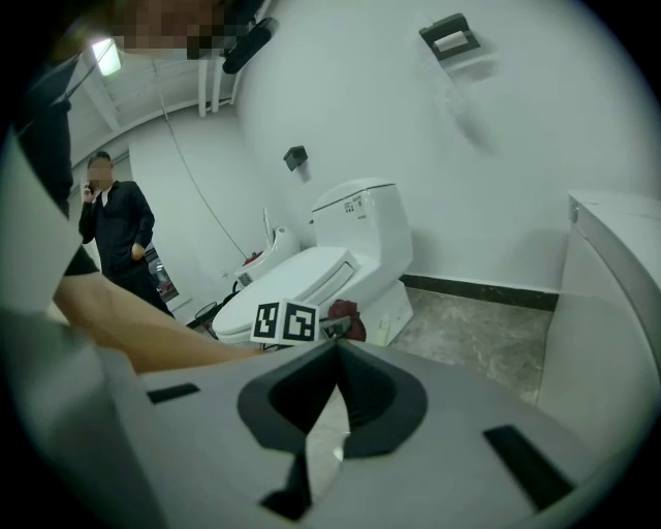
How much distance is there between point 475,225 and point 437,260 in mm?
260

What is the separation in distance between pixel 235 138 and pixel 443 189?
98.65 inches

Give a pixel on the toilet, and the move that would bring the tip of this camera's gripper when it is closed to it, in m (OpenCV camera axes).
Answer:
(332, 259), offset (-0.001, -0.064, 0.331)

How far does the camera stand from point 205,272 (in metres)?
1.57

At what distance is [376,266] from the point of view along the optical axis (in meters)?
0.46

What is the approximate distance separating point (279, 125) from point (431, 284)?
1.68 meters

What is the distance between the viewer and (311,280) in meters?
0.37

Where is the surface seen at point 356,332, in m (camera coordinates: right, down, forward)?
(0.048, 0.150, 0.323)

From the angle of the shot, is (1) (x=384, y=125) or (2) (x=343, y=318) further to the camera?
(1) (x=384, y=125)

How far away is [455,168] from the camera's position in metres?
0.46

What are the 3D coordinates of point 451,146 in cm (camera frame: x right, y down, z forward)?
(44.2, -44.6, 41.9)

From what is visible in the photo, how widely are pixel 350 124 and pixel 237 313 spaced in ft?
3.23

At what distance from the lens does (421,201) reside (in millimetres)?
635

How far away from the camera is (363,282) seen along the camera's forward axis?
43.8cm

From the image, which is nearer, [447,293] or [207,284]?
[447,293]

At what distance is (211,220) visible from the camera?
1.57 metres

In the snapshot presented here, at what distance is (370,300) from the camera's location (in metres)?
0.49

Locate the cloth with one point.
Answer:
(343, 311)

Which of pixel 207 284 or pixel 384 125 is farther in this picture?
pixel 207 284
